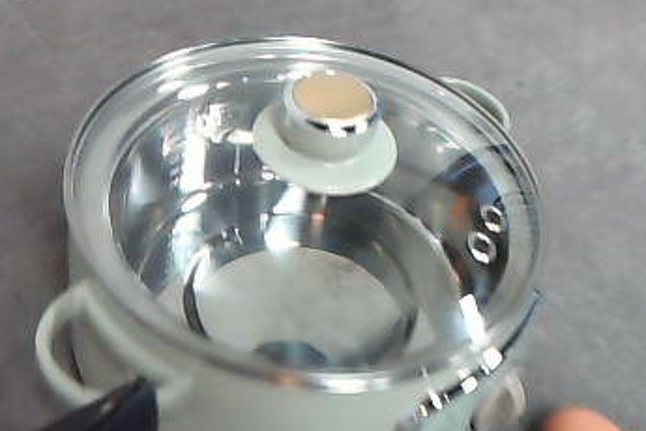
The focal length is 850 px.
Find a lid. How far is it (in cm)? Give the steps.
Location: (319, 186)
Opposite edges: (65, 169), (538, 251)
Size in pixels = sqrt((538 - 65)**2 + (251 - 169)**2) = 480 px
Real size ~ 23.6 cm
Distance = focal length * real size / size in pixels = 850 * 23.6 / 480 = 41.8 cm
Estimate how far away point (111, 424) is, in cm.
11.3
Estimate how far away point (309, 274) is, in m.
0.538
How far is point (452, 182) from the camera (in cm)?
50.9
